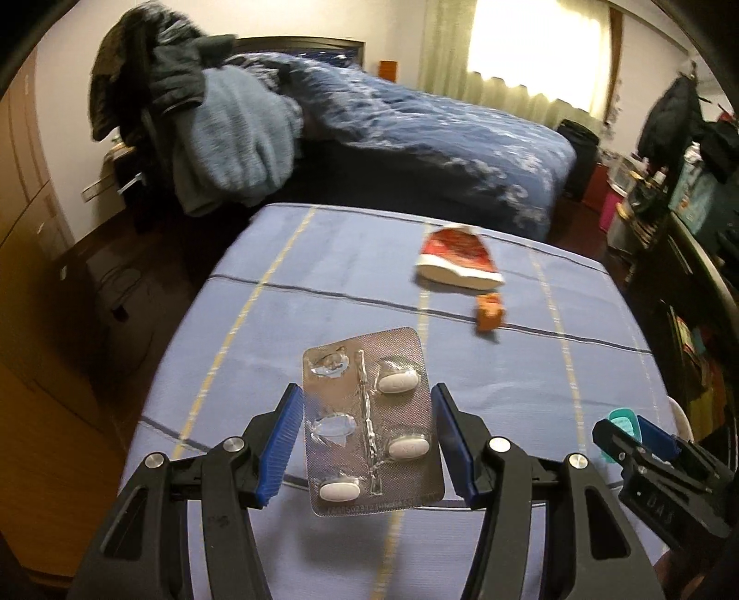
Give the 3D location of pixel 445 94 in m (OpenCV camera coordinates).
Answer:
(0.904, -2.513, 2.369)

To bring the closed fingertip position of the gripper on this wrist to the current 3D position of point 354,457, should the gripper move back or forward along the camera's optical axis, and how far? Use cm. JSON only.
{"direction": "back", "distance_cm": 2.8}

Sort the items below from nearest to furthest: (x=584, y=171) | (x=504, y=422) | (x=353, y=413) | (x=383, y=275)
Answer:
(x=353, y=413) → (x=504, y=422) → (x=383, y=275) → (x=584, y=171)

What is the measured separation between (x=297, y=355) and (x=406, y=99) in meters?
0.926

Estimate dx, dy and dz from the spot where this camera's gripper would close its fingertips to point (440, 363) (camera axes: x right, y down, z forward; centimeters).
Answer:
(6.2, 0.3, 9.3)

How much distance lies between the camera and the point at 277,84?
1.829 feet

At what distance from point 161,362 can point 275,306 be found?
0.120 m

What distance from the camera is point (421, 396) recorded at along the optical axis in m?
0.110

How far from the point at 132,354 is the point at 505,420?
107.9 cm

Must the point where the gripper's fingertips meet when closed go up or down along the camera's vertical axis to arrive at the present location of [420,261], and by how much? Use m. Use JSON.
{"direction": "up", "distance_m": 0.092}

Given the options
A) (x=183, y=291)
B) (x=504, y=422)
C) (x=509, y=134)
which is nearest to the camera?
(x=504, y=422)

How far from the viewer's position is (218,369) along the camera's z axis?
8.05 inches

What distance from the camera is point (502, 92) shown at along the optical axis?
6.462ft

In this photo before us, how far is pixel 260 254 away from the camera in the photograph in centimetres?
30.2

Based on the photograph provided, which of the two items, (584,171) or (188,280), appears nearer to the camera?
(188,280)

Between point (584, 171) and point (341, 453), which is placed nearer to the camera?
point (341, 453)

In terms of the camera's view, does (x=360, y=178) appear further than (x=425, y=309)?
Yes

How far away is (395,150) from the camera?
1.764ft

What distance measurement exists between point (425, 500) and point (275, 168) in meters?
0.667

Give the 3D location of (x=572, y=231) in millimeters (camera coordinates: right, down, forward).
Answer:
(1485, -618, 1556)

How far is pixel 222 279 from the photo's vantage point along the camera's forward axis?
0.272 metres

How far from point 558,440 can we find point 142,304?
4.205 ft

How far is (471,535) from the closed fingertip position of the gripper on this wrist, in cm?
12.9

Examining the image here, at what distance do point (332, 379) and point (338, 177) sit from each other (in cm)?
68.4

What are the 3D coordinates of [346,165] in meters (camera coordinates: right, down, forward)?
(-0.045, -0.380, 0.633)

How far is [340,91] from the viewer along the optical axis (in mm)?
562

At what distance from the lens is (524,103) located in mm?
1899
